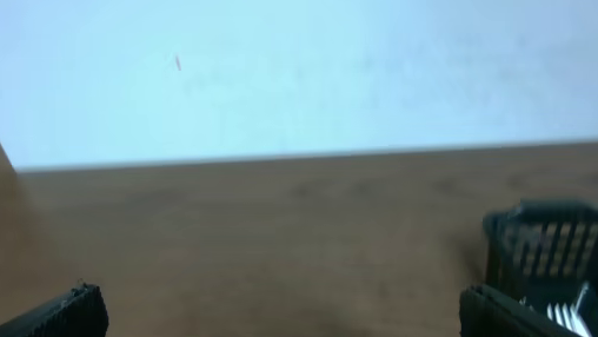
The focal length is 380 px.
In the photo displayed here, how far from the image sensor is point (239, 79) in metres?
0.567

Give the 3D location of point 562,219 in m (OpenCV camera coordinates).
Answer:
(0.232, 0.045, 0.348)

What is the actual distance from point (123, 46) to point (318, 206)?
1.203ft

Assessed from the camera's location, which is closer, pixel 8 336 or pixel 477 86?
pixel 8 336

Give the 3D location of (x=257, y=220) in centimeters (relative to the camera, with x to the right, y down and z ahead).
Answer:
(-5.6, 6.9, 49.9)

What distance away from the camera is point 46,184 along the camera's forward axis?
0.612 meters

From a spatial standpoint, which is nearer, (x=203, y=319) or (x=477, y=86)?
(x=203, y=319)

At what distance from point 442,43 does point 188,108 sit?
1.249 ft

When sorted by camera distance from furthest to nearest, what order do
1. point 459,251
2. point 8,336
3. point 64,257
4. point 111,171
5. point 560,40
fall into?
point 111,171 → point 560,40 → point 64,257 → point 459,251 → point 8,336

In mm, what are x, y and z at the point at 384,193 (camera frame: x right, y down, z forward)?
(116, 35, 532)

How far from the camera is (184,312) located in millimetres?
381

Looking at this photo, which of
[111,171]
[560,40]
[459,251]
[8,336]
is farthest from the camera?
[111,171]

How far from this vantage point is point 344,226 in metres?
0.479

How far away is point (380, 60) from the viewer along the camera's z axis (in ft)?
1.786

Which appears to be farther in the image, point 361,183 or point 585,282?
point 361,183

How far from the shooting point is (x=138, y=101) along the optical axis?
1.938 ft

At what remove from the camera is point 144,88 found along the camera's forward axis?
579 millimetres

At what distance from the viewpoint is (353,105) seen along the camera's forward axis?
58.1 centimetres

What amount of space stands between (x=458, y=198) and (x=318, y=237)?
0.196 meters

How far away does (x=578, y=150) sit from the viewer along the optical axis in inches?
23.38

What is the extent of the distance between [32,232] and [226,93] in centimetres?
33.8

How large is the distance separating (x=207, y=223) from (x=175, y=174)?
0.147 meters

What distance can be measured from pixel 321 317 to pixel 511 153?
1.351 ft
